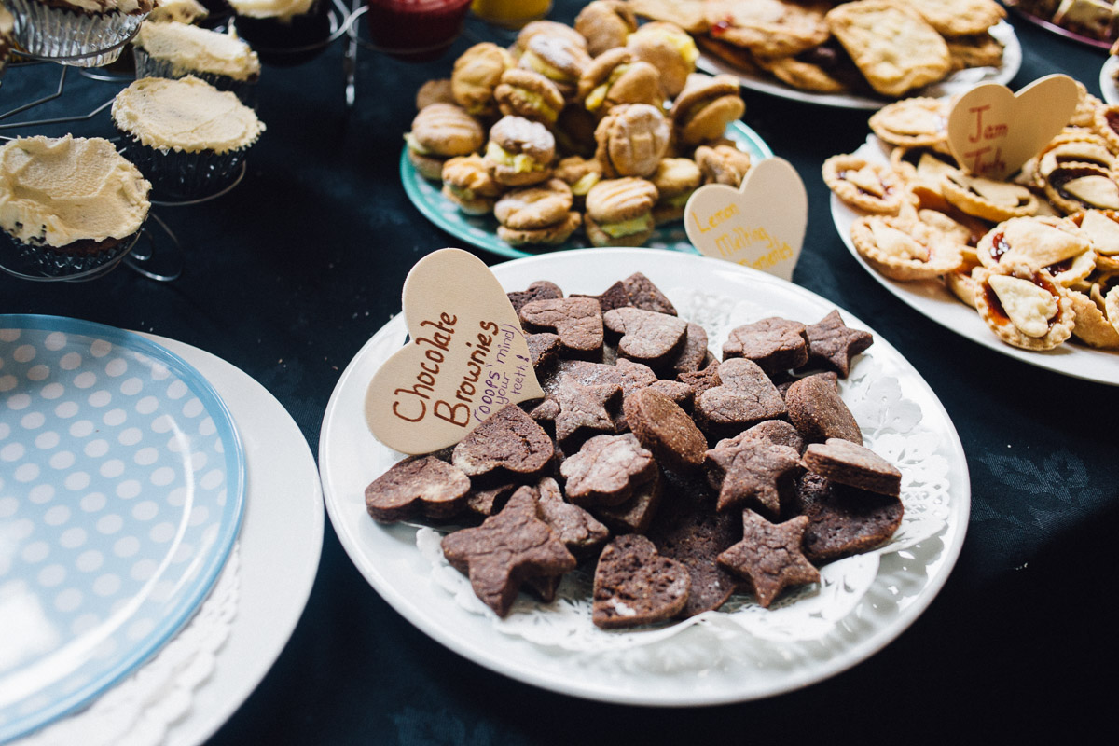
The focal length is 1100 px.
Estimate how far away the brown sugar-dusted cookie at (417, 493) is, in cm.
57.6
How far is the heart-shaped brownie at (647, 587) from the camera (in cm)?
55.3
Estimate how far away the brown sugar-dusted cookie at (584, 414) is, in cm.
61.6
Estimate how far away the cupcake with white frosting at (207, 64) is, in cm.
71.1
